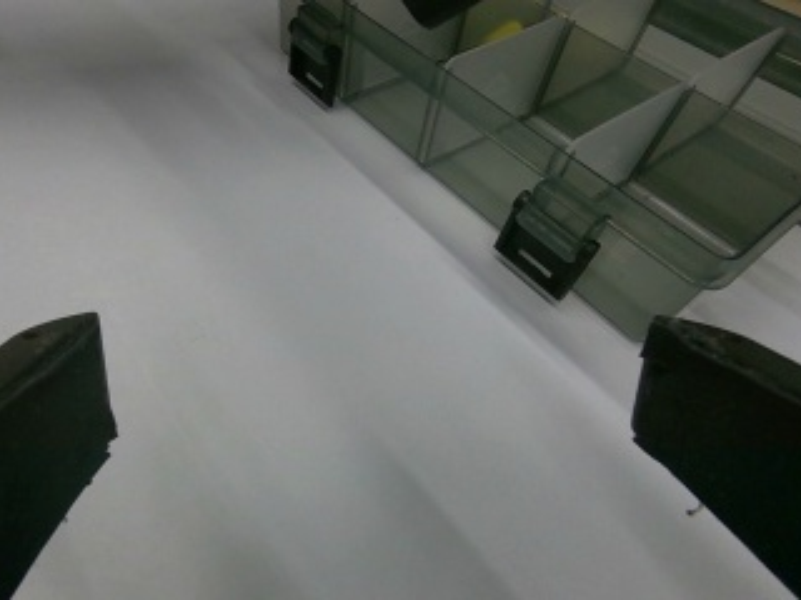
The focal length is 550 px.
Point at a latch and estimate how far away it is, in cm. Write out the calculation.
Pixel: (549, 238)
Endpoints: (513, 207), (589, 261)
Apparent size = sqrt((589 - 513)**2 + (261 - 207)**2) = 93 px
True size ~ 2.6 cm
Distance from the camera = focal length * true size / apparent size = 550 * 2.6 / 93 = 15.4 cm
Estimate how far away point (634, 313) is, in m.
0.156
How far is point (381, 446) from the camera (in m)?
0.140
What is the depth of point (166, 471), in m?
0.133
